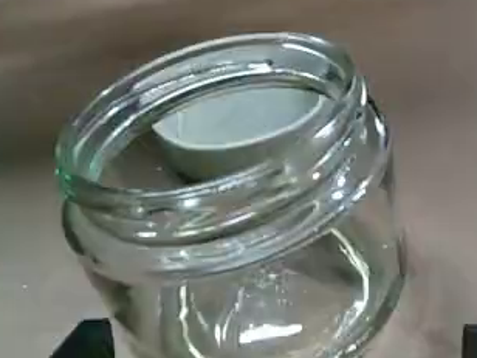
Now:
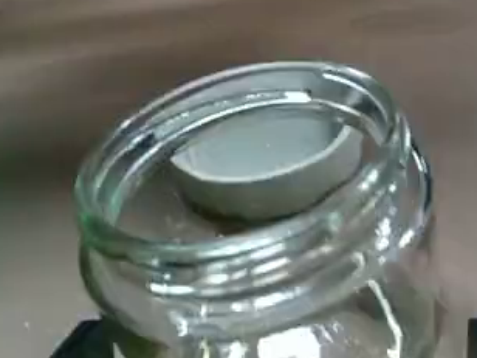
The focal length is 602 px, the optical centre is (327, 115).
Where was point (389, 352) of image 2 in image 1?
[357, 295]
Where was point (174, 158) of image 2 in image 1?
[156, 128]
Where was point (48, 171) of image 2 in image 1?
[38, 153]
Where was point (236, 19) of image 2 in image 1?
[219, 7]
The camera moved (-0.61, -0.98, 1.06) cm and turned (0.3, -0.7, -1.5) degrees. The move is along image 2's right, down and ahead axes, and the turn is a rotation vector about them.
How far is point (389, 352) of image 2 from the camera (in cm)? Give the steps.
Same point in image 1: (357, 295)
Lens distortion: small
Without the rotation = (357, 295) rotated by (-0.3, 0.7, 1.5) degrees = (360, 299)
Shift in y = 299 - 352 = -53 px
Pixels from centre = 299 - 115 = 184 px
Depth = (focal length · move down - pixels from centre · move ahead) / shift = (602 · (-0.98) - 184 · 1.06) / (-53) = (-589.96 - 195.04) / (-53) = -785 / (-53) = 14.8 cm
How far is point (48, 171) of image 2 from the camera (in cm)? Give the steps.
Same point in image 1: (38, 153)
Lens distortion: small
Without the rotation = (38, 153) rotated by (-0.3, 0.7, 1.5) degrees = (46, 148)
Shift in y = 148 - 171 = -23 px
Pixels from centre = 148 - 115 = 33 px
Depth = (focal length · move down - pixels from centre · move ahead) / shift = (602 · (-0.98) - 33 · 1.06) / (-23) = (-589.96 - 34.98) / (-23) = -624.94 / (-23) = 27.2 cm
